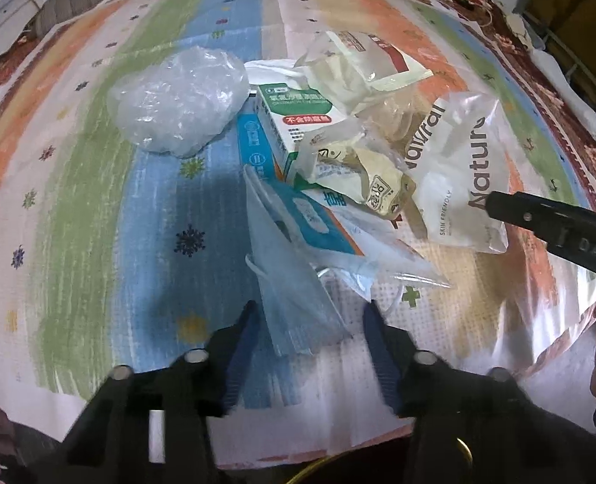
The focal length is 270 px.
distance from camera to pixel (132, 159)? 7.3 inches
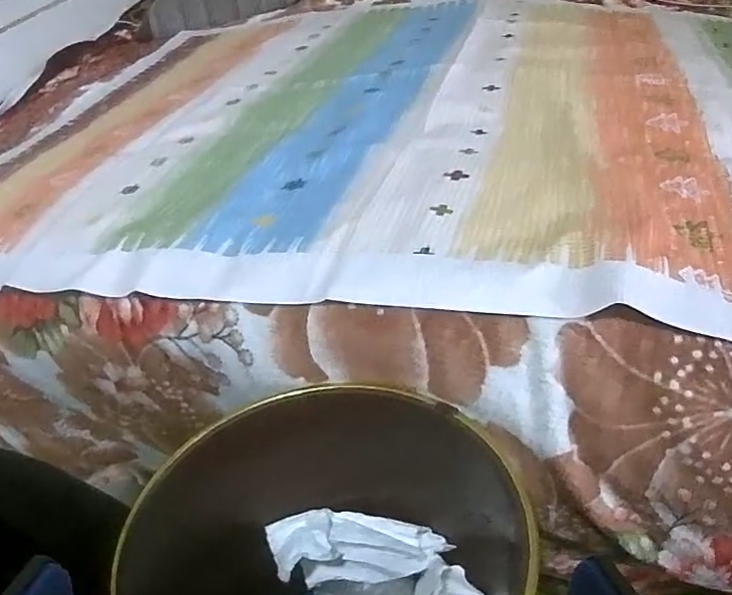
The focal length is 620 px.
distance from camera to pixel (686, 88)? 24.6 inches
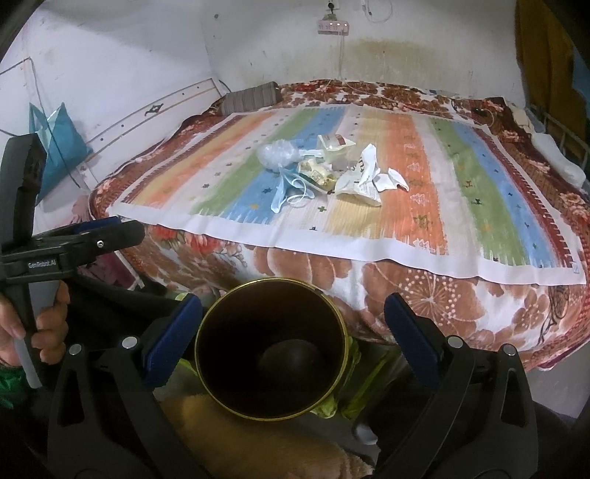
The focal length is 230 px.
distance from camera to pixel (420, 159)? 20.6 inches
